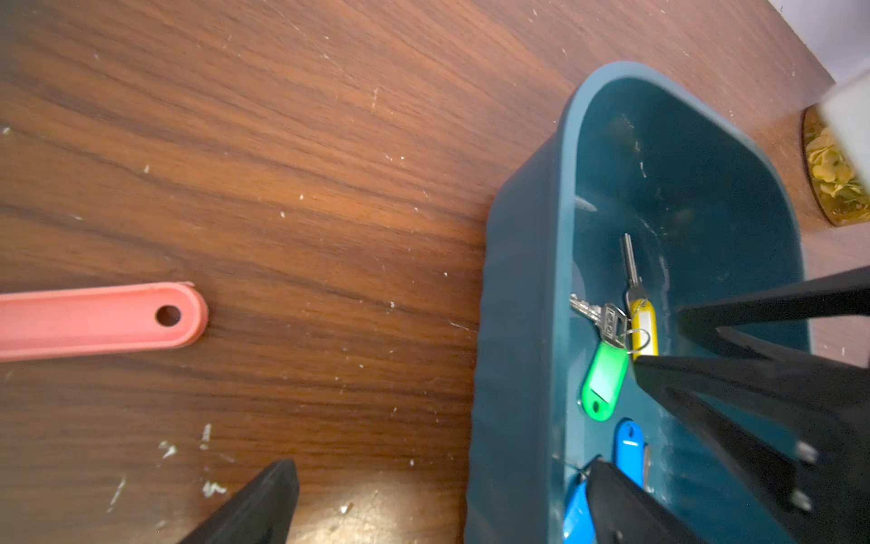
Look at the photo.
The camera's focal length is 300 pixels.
<question>To open up the sideways distance to the green tag near (599, 391), should the arm shift left or right as seen by the wrist camera?
Options: right | left</question>
<answer>left</answer>
<question>If the gripper must move away from the green tag near (599, 391), should it shift left or right in this view?
Options: right | left</question>
<answer>left</answer>
